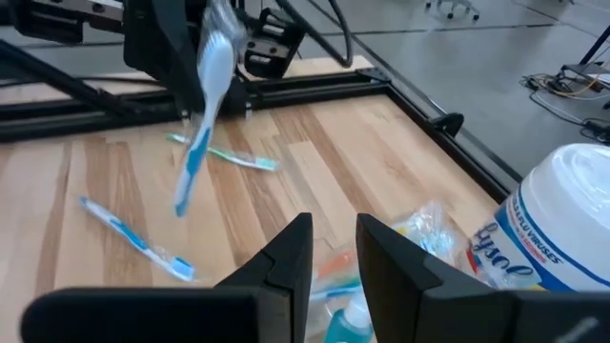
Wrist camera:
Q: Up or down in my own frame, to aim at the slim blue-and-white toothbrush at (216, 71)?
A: Up
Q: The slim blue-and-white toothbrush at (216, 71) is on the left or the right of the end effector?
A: Left
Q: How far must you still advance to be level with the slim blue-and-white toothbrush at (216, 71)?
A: 0.080 m
